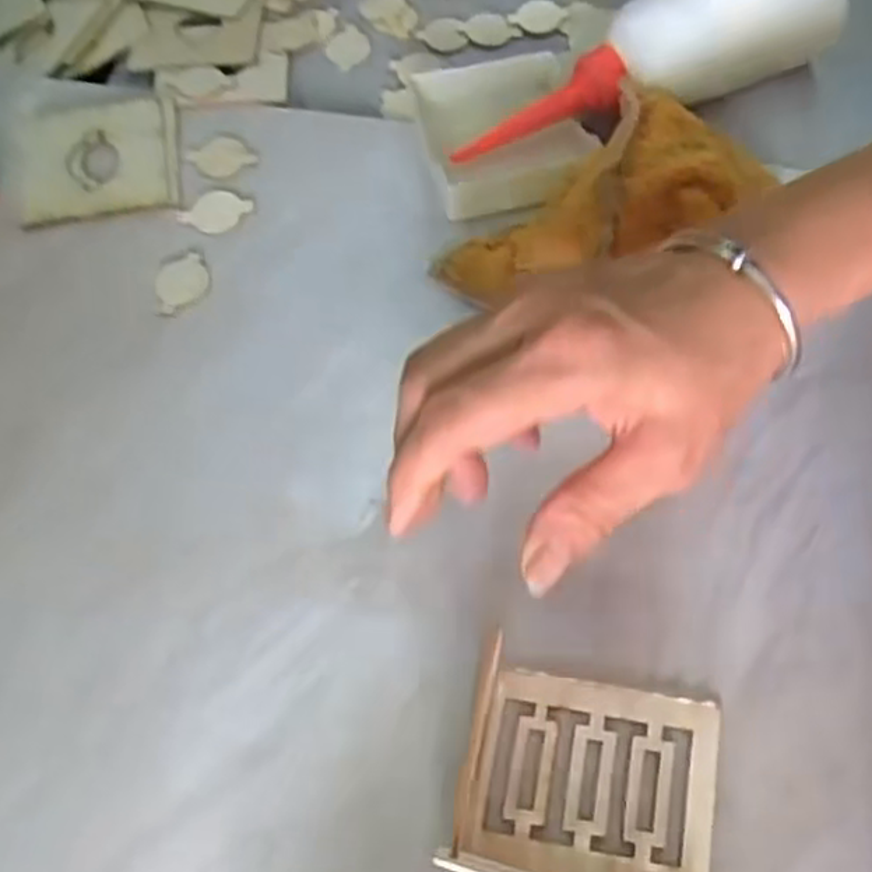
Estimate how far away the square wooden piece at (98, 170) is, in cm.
42.9
